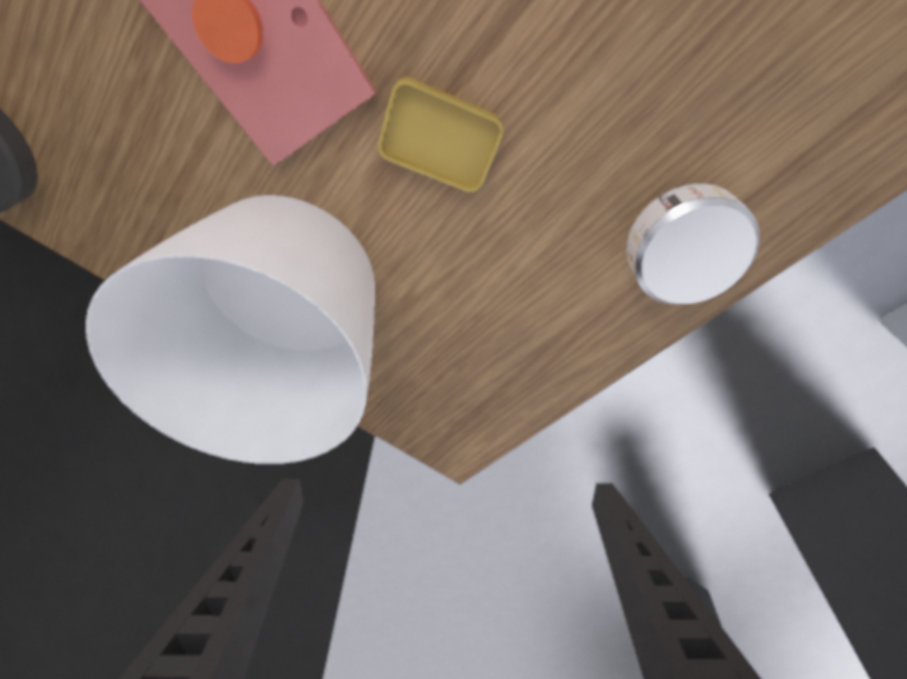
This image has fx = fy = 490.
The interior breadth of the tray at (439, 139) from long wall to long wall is 47 millimeters.
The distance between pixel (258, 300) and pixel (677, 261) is 335 millimeters.
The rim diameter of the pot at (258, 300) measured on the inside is 170 millimeters.
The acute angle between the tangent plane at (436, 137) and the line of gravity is 90°.
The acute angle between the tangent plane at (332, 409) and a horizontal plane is 84°.
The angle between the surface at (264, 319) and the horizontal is 0°.
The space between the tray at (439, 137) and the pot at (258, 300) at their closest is 63 millimeters.
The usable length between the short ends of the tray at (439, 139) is 72 millimeters.
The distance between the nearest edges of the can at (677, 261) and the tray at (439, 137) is 118 millimeters.
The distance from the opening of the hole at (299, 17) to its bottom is 5 millimeters.
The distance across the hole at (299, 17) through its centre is 10 millimeters.
